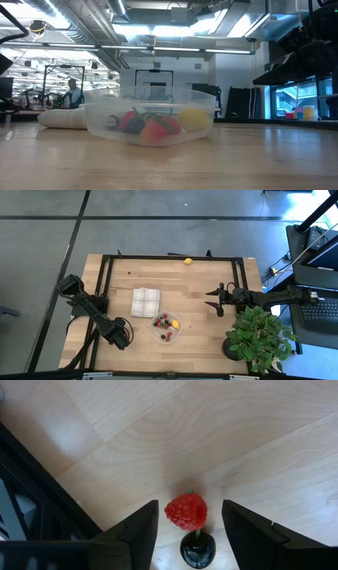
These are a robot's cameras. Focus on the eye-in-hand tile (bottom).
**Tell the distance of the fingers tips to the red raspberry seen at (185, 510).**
0.7 cm

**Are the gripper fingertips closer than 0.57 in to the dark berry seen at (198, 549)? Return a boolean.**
false

